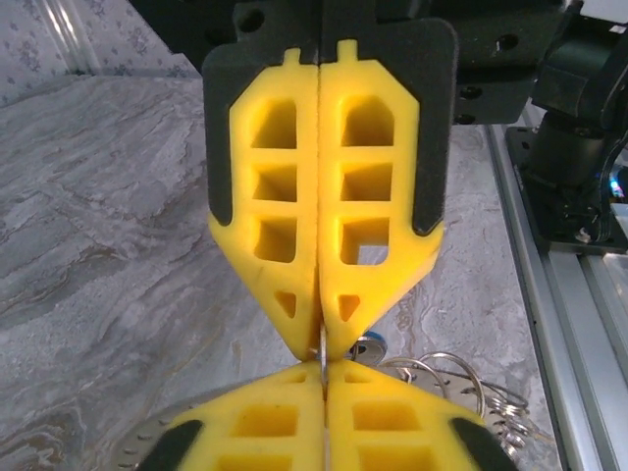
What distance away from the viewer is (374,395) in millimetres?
71

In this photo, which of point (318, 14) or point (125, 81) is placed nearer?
point (318, 14)

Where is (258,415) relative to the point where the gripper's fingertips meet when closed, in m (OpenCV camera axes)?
(-0.013, -0.001, -0.021)

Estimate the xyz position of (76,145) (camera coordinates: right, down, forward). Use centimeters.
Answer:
(-30.7, -11.4, 48.2)

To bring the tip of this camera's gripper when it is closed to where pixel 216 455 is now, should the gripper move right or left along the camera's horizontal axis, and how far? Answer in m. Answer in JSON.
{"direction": "left", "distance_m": 0.016}

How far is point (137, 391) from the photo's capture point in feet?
0.802

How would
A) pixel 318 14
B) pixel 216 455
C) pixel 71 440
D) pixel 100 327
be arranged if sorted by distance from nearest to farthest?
1. pixel 216 455
2. pixel 318 14
3. pixel 71 440
4. pixel 100 327

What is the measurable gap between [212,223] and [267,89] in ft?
0.102

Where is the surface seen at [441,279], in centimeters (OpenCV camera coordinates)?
(9.6, 3.4, 30.1)

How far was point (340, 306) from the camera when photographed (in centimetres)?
8.4

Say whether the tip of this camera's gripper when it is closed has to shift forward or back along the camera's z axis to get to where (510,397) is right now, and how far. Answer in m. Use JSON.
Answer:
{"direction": "forward", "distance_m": 0.139}

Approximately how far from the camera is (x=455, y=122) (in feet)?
0.410

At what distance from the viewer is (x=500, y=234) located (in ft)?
1.097

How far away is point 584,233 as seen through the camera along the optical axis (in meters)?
0.317

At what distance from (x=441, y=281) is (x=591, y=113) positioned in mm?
171

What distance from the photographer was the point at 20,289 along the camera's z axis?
31.0cm

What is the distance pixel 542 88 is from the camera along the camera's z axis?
31.1cm

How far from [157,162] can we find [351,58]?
1.381 ft

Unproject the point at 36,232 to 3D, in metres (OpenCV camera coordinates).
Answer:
(-0.269, -0.004, 0.363)

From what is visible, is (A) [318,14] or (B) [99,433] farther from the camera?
(B) [99,433]

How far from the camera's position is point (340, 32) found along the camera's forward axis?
7.4cm

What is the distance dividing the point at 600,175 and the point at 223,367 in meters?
0.356

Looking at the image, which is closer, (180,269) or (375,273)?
(375,273)

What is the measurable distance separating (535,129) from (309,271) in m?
0.456

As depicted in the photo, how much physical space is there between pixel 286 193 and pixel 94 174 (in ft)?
1.396

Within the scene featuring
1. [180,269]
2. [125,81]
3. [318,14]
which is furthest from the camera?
[125,81]

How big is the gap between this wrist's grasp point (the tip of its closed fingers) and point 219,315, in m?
0.208
